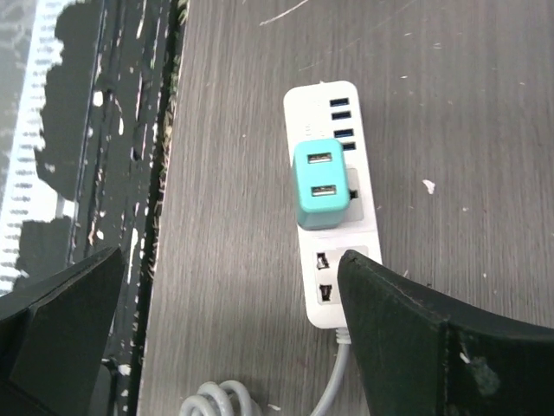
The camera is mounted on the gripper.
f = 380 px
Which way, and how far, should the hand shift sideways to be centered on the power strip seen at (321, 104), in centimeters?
6.1 cm right
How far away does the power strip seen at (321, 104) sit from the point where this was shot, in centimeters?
24.8 cm
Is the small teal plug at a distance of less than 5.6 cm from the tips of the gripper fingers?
no
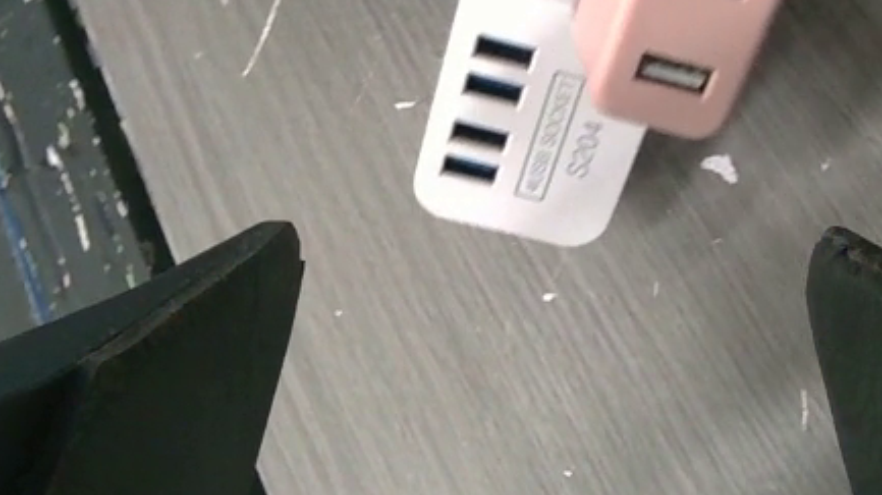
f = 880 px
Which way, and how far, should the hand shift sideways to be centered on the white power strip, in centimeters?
0.6 cm left
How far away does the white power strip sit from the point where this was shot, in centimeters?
20.0 cm
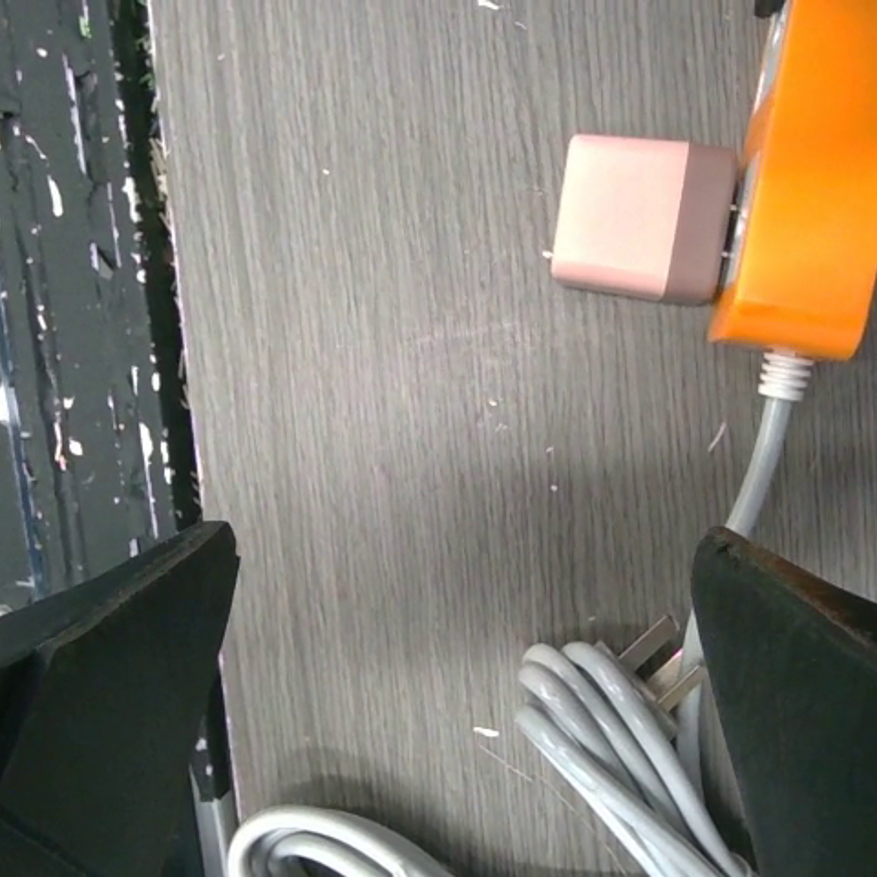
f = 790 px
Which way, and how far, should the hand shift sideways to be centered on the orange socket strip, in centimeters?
8.8 cm right
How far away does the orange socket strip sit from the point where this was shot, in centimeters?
17.8 cm
